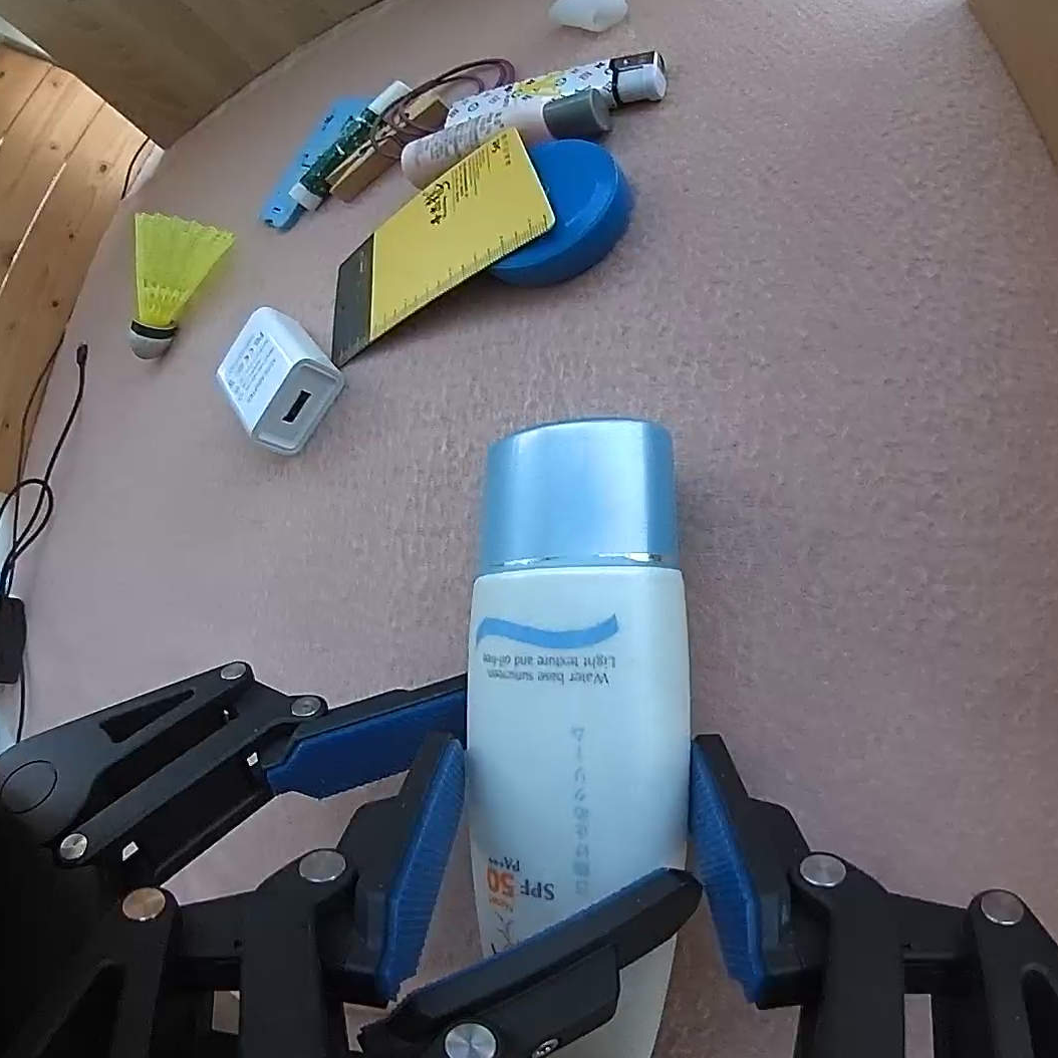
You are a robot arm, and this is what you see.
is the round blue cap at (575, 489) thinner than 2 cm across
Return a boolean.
False
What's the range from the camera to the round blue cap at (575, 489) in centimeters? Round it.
Approximately 11 cm.
